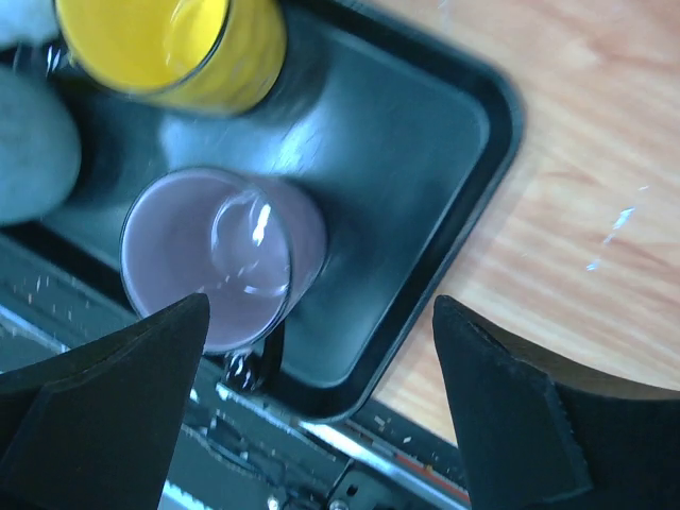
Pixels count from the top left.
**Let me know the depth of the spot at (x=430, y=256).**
About 0.251 m from the camera.

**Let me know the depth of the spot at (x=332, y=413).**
About 0.264 m from the camera.

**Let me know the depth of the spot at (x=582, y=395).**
About 0.062 m from the camera.

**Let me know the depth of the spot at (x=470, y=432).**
About 0.110 m from the camera.

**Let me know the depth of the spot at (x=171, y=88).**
About 0.181 m from the camera.

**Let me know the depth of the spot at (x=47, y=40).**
About 0.266 m from the camera.

